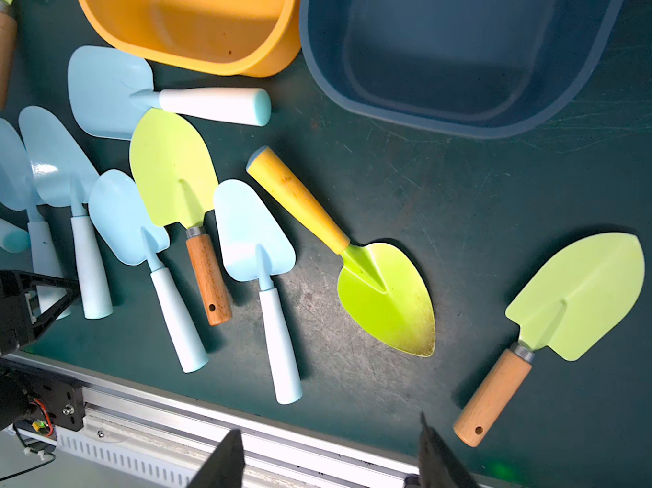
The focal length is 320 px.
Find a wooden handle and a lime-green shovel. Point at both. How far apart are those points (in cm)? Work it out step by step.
Wooden handle: pixel (501, 383), depth ≈ 26.5 cm
Lime-green shovel: pixel (581, 293), depth ≈ 25.1 cm
Offset across the image ≈ 8.8 cm
Depth offset = 26.5 - 25.1 = 1.4 cm
Straight-line distance = √(offset across the image² + depth offset²) = √(8.8² + 1.4²) = 8.9 cm
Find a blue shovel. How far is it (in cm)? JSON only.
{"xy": [134, 237], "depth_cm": 32.7}
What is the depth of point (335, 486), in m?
0.356
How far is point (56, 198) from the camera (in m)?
0.338
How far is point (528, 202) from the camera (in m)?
0.246
